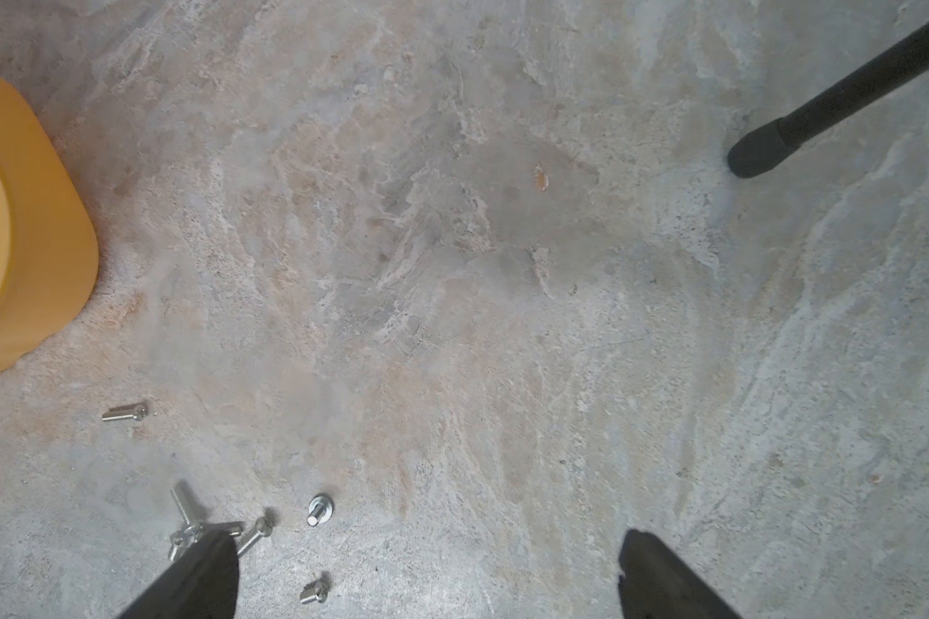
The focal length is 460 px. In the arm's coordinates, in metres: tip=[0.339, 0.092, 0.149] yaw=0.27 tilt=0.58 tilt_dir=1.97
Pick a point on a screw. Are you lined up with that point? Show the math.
Screw: pixel (320, 505)
Where the gripper would land: (453, 427)
Offset right in the image ≈ -0.067 m
Offset up in the image ≈ -0.037 m
Image right, in the arm's axes = (cos(yaw), sin(yaw)) = (cos(0.27), sin(0.27)) = (0.964, 0.267)
Image up, in the arm's axes = (-sin(yaw), cos(yaw)) = (-0.267, 0.964)
Move = offset right * image right + offset up * image up = -0.067 * (0.964, 0.267) + (-0.037) * (-0.267, 0.964) = (-0.055, -0.054) m
Target = tip + move = (0.339, 0.092) + (-0.055, -0.054) = (0.284, 0.038) m
Distance to move = sqrt((-0.055)^2 + (-0.054)^2) = 0.077 m
Lined up (within 0.02 m)? 0.077 >= 0.02, so no
